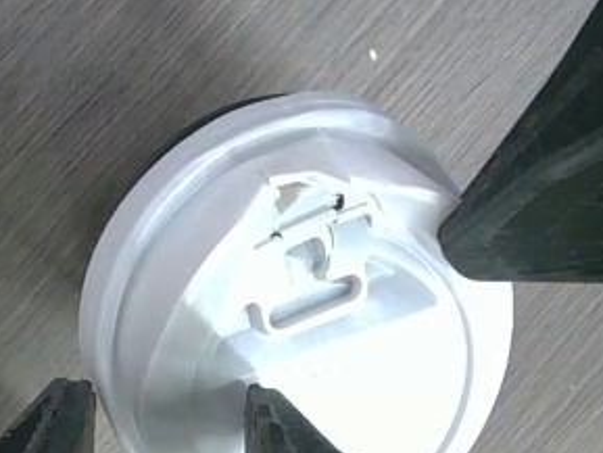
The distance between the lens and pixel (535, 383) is 33.2 centimeters.
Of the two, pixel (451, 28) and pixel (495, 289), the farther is pixel (451, 28).
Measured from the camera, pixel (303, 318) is 15.2 centimeters away.
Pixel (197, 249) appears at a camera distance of 13.5 centimeters.
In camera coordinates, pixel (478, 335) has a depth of 16.7 centimeters.
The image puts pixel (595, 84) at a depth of 11.1 centimeters.
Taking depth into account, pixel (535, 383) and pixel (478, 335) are 17.9 centimeters apart.
